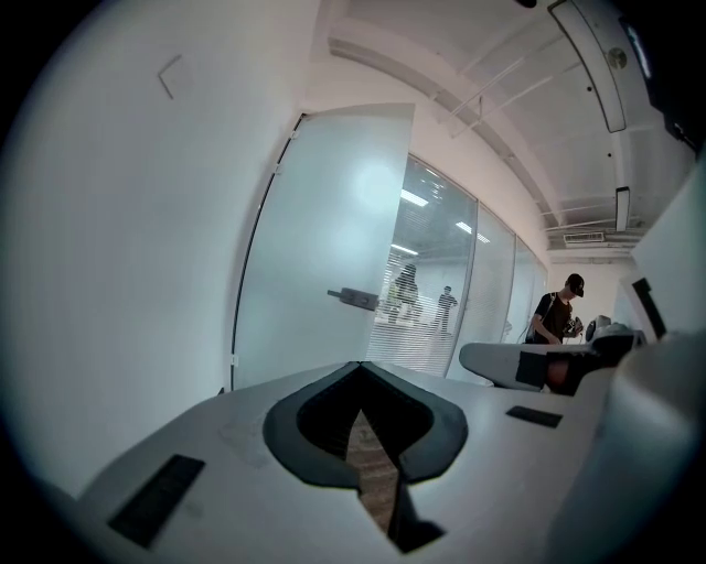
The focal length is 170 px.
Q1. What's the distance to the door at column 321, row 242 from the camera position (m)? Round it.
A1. It's about 0.85 m away.

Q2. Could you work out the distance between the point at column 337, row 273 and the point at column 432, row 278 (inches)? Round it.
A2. ~39 in

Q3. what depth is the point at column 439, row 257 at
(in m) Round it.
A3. I'd estimate 1.43 m.

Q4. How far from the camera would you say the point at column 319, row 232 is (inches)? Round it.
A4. Roughly 34 in from the viewpoint.

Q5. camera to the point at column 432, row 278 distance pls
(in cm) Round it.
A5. Roughly 142 cm from the viewpoint.

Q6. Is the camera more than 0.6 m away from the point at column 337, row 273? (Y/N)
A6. Y

